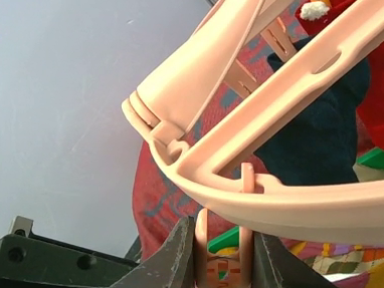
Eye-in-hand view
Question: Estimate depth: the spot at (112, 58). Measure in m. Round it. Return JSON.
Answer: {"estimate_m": 0.89}

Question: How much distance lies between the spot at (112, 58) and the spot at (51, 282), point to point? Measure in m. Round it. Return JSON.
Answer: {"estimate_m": 0.75}

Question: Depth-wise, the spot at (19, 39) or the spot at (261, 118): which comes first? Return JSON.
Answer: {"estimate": "spot at (261, 118)"}

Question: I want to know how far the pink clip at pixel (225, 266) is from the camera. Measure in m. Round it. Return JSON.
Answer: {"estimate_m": 0.12}

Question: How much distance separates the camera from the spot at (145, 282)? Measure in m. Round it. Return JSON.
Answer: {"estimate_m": 0.09}

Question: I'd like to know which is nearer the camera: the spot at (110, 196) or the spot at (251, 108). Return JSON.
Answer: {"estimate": "spot at (251, 108)"}

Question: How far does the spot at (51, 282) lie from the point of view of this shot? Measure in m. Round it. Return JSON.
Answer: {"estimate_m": 0.19}

